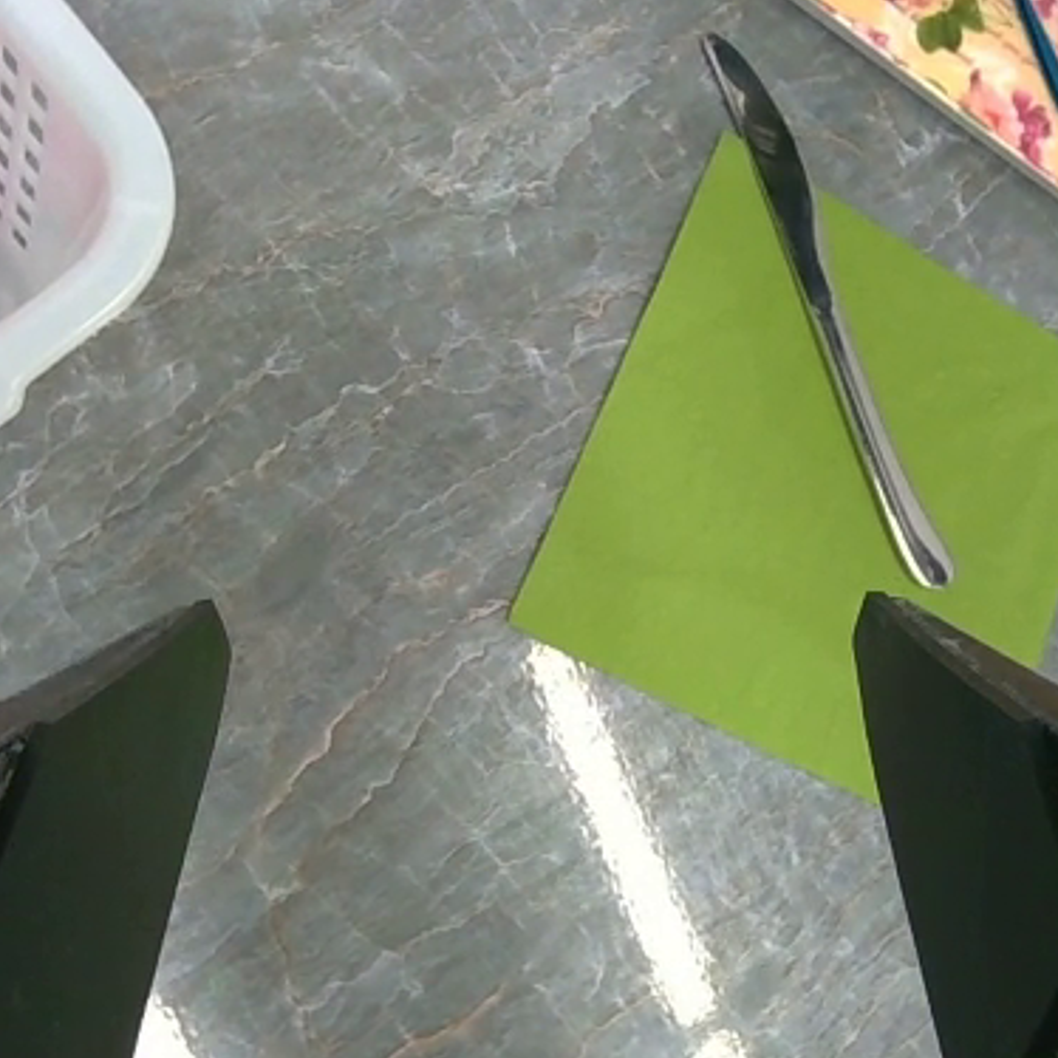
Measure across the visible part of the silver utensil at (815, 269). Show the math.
Physical size ≈ 21.9 cm
Edges: (729, 44), (936, 586)
Apparent size = √((936 - 729)² + (586 - 44)²) = 580 px
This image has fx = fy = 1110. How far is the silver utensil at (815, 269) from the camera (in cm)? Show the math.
Depth = focal length · physical size / apparent size = 1110 · 21.9 / 580 = 41.9 cm
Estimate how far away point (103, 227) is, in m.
0.242
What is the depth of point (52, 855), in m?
0.099
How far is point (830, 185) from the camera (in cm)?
42.7
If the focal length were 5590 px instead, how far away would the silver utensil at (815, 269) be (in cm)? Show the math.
Depth = focal length · physical size / apparent size = 5590 · 21.9 / 580 = 211.1 cm
